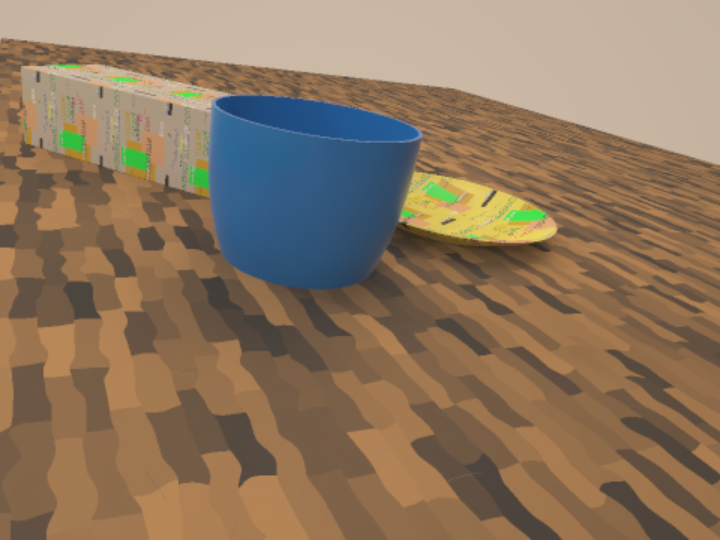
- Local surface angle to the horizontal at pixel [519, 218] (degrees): 25 deg
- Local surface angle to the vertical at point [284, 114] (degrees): 1 deg
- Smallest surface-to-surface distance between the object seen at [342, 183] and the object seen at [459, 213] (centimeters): 2.3 cm
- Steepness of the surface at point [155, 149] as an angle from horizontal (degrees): 90 deg
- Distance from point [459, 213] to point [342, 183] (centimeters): 23.3 cm
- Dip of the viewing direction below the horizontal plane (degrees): 23 deg
